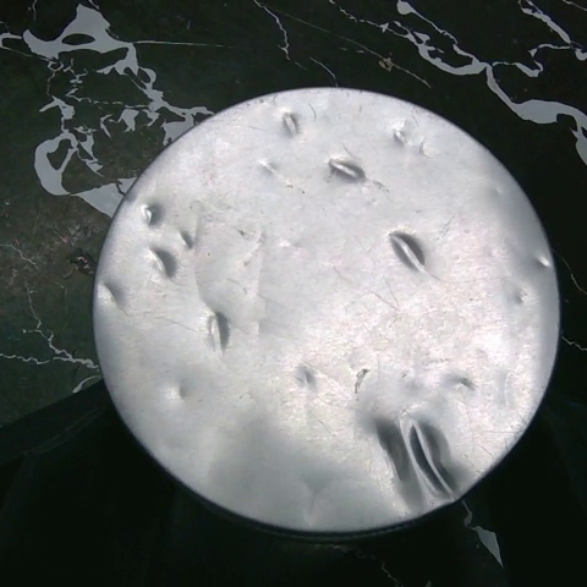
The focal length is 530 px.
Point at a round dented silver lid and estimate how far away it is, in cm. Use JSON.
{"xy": [327, 300], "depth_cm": 8.9}
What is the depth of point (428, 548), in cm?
6.1
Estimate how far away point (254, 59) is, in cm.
19.3
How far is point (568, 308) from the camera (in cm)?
18.8
